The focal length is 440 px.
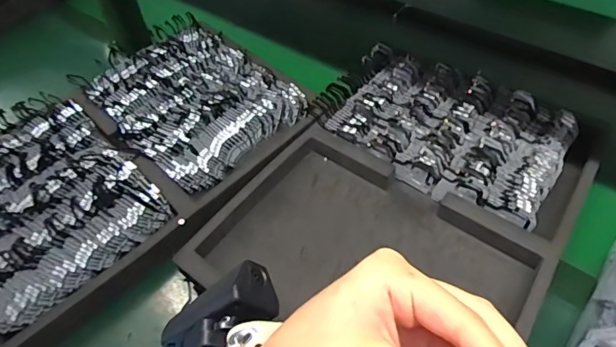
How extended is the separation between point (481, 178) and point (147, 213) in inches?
14.07

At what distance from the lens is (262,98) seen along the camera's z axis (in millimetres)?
567

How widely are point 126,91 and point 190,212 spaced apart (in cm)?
22.0

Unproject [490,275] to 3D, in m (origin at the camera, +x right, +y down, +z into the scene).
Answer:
(0.175, 0.097, 0.419)

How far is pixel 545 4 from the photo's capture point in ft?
2.99

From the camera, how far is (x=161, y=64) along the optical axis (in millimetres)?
620

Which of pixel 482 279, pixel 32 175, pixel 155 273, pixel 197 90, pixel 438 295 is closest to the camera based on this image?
pixel 438 295

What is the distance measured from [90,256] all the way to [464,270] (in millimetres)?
372

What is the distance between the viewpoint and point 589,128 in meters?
0.49

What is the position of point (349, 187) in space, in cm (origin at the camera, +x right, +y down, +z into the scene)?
(4.7, 1.5, 49.9)

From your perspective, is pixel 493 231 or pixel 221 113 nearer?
pixel 493 231

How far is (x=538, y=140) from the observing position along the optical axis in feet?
1.62

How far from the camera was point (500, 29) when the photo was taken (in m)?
1.00

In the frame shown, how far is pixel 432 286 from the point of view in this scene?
0.18 m

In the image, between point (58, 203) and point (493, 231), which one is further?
point (58, 203)

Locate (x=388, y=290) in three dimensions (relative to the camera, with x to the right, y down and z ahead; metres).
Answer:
(0.033, 0.047, 0.180)

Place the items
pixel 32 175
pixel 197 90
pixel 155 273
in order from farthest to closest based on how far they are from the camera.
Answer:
pixel 197 90 > pixel 32 175 > pixel 155 273

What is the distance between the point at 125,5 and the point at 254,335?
0.64 meters

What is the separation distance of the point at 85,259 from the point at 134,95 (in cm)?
23.2

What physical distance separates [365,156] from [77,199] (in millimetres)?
321

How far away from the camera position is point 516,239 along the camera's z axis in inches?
16.78

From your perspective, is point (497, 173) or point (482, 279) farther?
point (497, 173)

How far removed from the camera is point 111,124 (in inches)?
22.17
